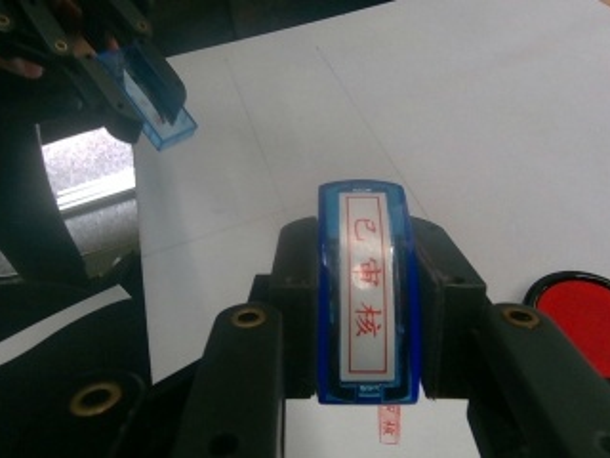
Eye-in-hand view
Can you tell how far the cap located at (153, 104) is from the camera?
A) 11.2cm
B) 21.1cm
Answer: B
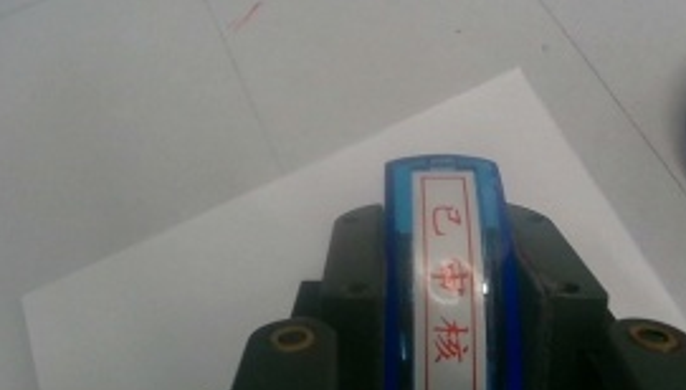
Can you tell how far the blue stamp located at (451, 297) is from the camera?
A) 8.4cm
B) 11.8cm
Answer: A
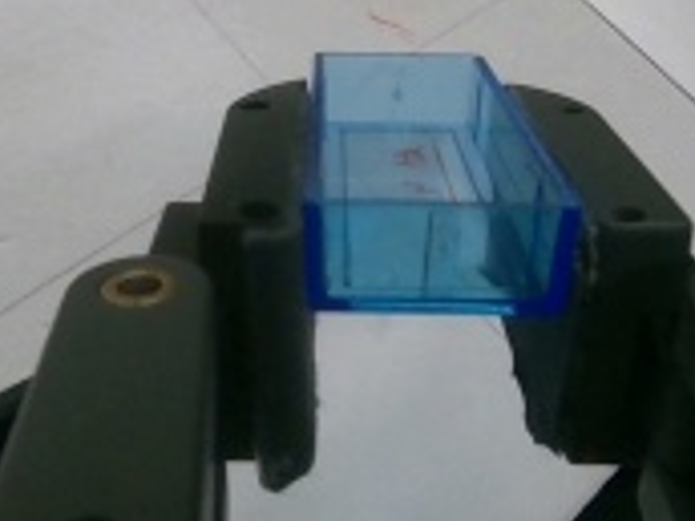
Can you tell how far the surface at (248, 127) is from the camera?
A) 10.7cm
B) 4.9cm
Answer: A
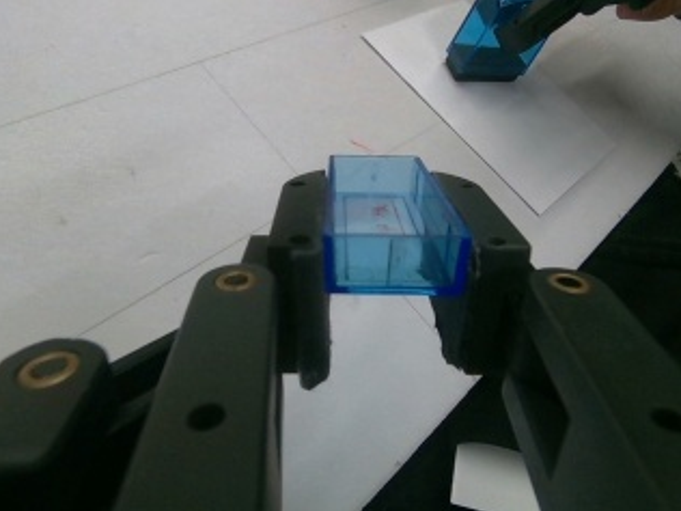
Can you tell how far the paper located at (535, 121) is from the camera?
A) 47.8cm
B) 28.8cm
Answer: B
